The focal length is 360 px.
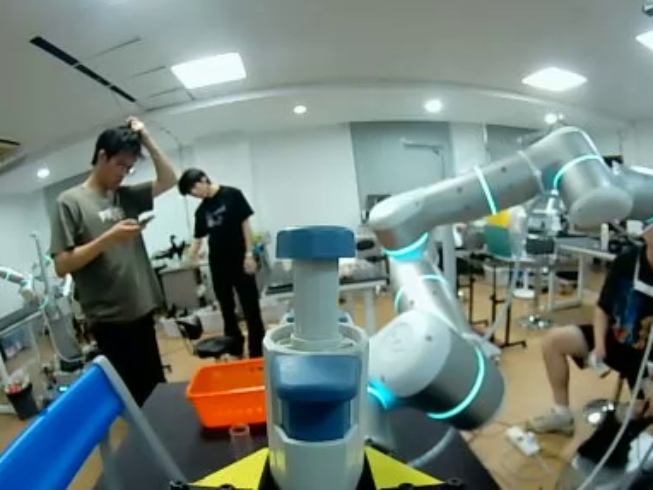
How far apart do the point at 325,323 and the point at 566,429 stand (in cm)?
201.7

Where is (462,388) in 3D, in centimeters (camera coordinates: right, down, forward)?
(14.6, 14.6, 34.2)

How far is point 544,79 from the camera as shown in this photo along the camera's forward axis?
3.325 m

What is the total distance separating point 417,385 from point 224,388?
59.1cm

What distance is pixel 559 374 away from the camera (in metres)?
1.501

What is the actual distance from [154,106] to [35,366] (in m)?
2.959

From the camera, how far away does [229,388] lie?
785 millimetres

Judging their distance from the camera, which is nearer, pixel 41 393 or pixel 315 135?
pixel 41 393

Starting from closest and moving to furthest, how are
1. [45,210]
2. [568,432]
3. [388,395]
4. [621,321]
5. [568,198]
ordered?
[388,395]
[568,198]
[621,321]
[568,432]
[45,210]

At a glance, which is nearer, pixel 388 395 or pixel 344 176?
pixel 388 395

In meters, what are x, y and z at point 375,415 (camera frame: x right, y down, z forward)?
(0.053, 0.178, 0.349)

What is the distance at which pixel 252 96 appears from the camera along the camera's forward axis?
3.705 metres

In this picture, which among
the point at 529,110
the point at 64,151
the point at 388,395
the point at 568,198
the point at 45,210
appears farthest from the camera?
the point at 45,210

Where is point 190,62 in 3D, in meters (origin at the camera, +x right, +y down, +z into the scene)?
(-1.094, -1.595, 2.638)

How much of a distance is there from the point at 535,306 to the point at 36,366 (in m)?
5.114

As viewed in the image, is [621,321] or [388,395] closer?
[388,395]

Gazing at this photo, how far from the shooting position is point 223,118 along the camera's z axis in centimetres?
429.1

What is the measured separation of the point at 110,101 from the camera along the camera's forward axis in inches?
115.41

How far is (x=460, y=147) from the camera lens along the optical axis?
583.7cm

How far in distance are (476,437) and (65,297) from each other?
325.4cm

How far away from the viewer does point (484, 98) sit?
425.4cm

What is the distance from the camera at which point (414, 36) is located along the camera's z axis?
2749mm

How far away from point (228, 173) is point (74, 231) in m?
4.136
